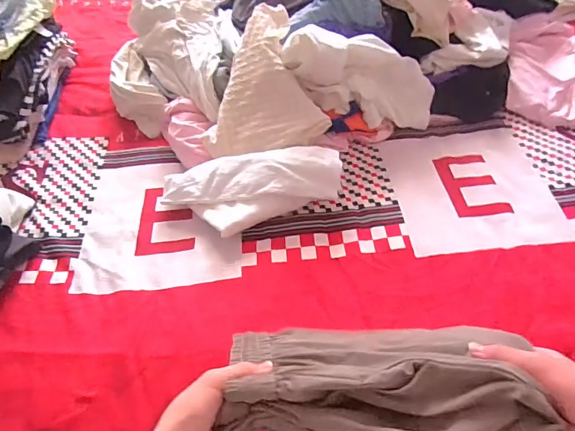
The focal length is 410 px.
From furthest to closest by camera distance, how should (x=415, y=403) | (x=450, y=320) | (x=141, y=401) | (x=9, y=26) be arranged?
(x=9, y=26) > (x=450, y=320) > (x=141, y=401) > (x=415, y=403)

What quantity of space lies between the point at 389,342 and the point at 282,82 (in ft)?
1.72

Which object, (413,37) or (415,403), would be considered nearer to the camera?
(415,403)

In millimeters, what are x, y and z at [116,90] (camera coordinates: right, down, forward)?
(-386, -282, 910)

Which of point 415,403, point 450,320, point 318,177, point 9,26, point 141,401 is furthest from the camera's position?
point 9,26

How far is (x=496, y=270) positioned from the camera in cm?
71.1

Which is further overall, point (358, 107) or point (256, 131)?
point (358, 107)

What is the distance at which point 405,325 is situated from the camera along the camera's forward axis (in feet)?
2.12

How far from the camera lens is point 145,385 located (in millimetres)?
588

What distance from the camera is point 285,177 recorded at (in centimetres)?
73.5

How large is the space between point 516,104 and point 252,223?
668mm

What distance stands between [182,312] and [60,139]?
1.773ft

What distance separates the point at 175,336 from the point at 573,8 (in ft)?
4.38

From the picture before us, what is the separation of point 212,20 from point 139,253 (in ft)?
1.89

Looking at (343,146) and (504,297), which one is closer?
(504,297)

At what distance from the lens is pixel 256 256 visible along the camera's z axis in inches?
28.36

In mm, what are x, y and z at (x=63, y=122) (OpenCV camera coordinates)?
(-525, -219, 939)

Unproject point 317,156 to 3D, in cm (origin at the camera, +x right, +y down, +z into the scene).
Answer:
(5.5, -11.0, 76.6)

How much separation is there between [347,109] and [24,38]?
0.71m

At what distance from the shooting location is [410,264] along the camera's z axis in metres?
0.71

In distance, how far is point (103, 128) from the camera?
92.9 centimetres

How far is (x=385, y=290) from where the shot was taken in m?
0.68

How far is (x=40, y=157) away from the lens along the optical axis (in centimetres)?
87.3
